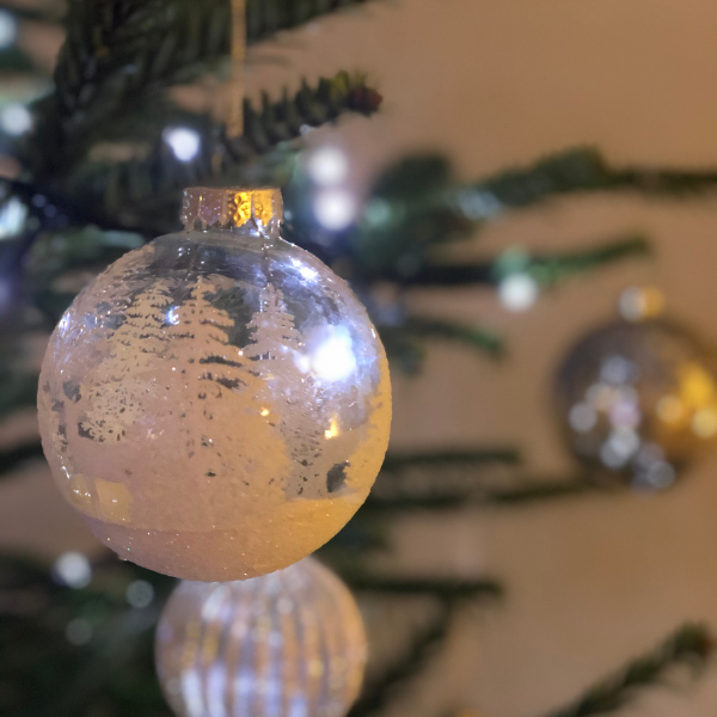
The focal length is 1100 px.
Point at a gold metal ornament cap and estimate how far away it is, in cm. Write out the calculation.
Pixel: (231, 207)
Endpoints: (182, 209), (282, 206)
Size in pixels = √((282 - 182)² + (209 - 206)²) = 100 px
True size ≈ 2.4 cm
Depth = focal length · true size / size in pixels = 1100 · 2.4 / 100 = 26.4 cm
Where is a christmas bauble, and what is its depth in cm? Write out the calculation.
Pixel: (215, 397)
Endpoints: (190, 576), (244, 192)
Size in pixels = √((244 - 190)² + (576 - 192)²) = 388 px
True size ≈ 8.4 cm
Depth = focal length · true size / size in pixels = 1100 · 8.4 / 388 = 23.8 cm
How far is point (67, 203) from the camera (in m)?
0.296
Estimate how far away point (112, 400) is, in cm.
23.4
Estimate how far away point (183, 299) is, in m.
0.238
